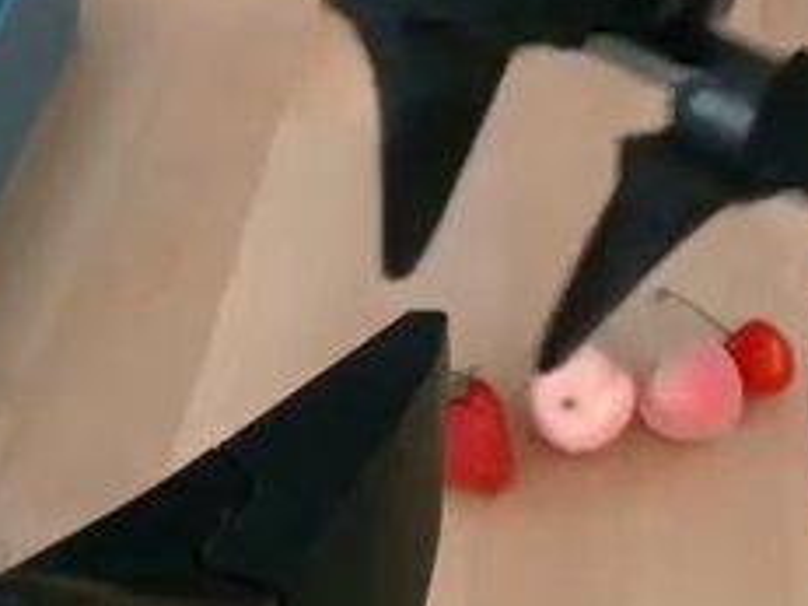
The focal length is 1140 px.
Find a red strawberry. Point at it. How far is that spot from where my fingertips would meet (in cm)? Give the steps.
Where the fingertips would meet: at (639, 367), depth ≈ 11.0 cm
Red strawberry: at (480, 460), depth ≈ 33.0 cm
Forward = object depth − fingertip depth = 33.0 − 11.0 = 22.0 cm
Right of the fingertips ≈ -2.6 cm
Down from the fingertips ≈ 6.6 cm
Total distance = √(forward² + right² + down²) = √(22.0² + (-2.6)² + 6.6²) = 23.1 cm
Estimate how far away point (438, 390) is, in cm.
9.6
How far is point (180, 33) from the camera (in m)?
0.447
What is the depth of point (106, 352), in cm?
35.6
